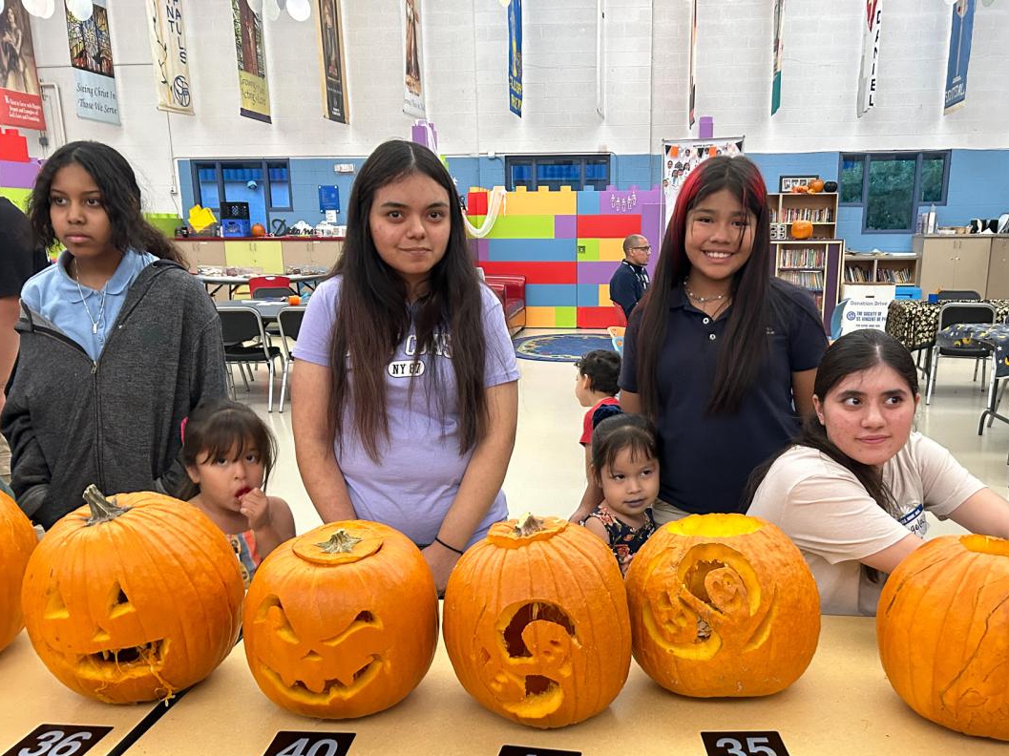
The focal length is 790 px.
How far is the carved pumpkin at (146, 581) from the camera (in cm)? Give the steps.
Opposite edges: (20, 595), (245, 595)
Physical size ≈ 30.9 cm
Apparent size = 245 - 20 = 225 px
Depth = focal length · physical size / apparent size = 790 · 30.9 / 225 = 108.5 cm
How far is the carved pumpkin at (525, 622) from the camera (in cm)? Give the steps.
Opposite edges: (540, 516), (540, 729)
Physical size ≈ 27.6 cm
Apparent size = 729 - 516 = 213 px
Depth = focal length · physical size / apparent size = 790 · 27.6 / 213 = 102.4 cm
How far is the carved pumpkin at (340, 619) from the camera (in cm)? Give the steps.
Opposite edges: (340, 521), (340, 719)
Physical size ≈ 26.1 cm
Apparent size = 719 - 521 = 198 px
Depth = focal length · physical size / apparent size = 790 · 26.1 / 198 = 104.1 cm
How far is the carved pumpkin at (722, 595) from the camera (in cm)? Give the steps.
Opposite edges: (628, 606), (819, 606)
Physical size ≈ 26.1 cm
Apparent size = 819 - 628 = 191 px
Depth = focal length · physical size / apparent size = 790 · 26.1 / 191 = 108.0 cm
